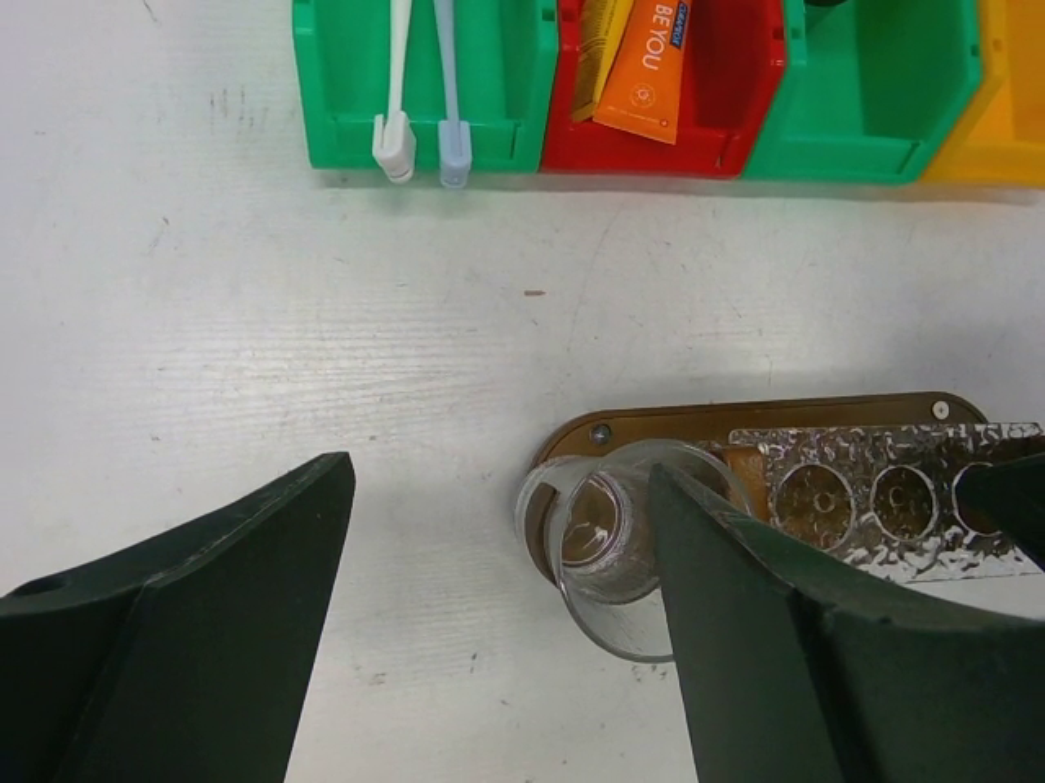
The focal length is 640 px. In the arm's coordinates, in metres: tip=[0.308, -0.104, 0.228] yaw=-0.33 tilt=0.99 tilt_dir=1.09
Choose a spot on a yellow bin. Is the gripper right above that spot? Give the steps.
Yellow bin: pixel (996, 147)
Spot straight below the gripper: (432, 463)
Error right in the picture ~ 0.336 m
Error up in the picture ~ 0.195 m
Picture right, in the arm's axes = (cos(yaw), sin(yaw)) = (cos(-0.33), sin(-0.33)) = (0.946, -0.324)
Picture up, in the arm's axes = (-sin(yaw), cos(yaw)) = (0.324, 0.946)
Move = error right * picture right + error up * picture up = 0.336 * (0.946, -0.324) + 0.195 * (0.324, 0.946) = (0.381, 0.076) m
Goal = tip + move = (0.308, -0.104) + (0.381, 0.076) = (0.689, -0.028) m
Distance to move = sqrt(0.381**2 + 0.076**2) = 0.389 m
Lined up (within 0.02 m)? 0.389 >= 0.02, so no
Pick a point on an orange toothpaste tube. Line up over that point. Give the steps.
Orange toothpaste tube: pixel (644, 88)
Spot straight below the gripper: (432, 463)
Error right in the picture ~ 0.105 m
Error up in the picture ~ 0.202 m
Picture right, in the arm's axes = (cos(yaw), sin(yaw)) = (cos(-0.33), sin(-0.33)) = (0.946, -0.324)
Picture up, in the arm's axes = (-sin(yaw), cos(yaw)) = (0.324, 0.946)
Move = error right * picture right + error up * picture up = 0.105 * (0.946, -0.324) + 0.202 * (0.324, 0.946) = (0.165, 0.157) m
Goal = tip + move = (0.308, -0.104) + (0.165, 0.157) = (0.473, 0.053) m
Distance to move = sqrt(0.165**2 + 0.157**2) = 0.228 m
Already lined up (within 0.02 m)? 0.228 >= 0.02, so no
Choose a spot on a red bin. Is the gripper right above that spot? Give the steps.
Red bin: pixel (735, 66)
Spot straight below the gripper: (432, 463)
Error right in the picture ~ 0.153 m
Error up in the picture ~ 0.215 m
Picture right, in the arm's axes = (cos(yaw), sin(yaw)) = (cos(-0.33), sin(-0.33)) = (0.946, -0.324)
Picture up, in the arm's axes = (-sin(yaw), cos(yaw)) = (0.324, 0.946)
Move = error right * picture right + error up * picture up = 0.153 * (0.946, -0.324) + 0.215 * (0.324, 0.946) = (0.214, 0.154) m
Goal = tip + move = (0.308, -0.104) + (0.214, 0.154) = (0.522, 0.050) m
Distance to move = sqrt(0.214**2 + 0.154**2) = 0.264 m
Lined up (within 0.02 m)? 0.264 >= 0.02, so no
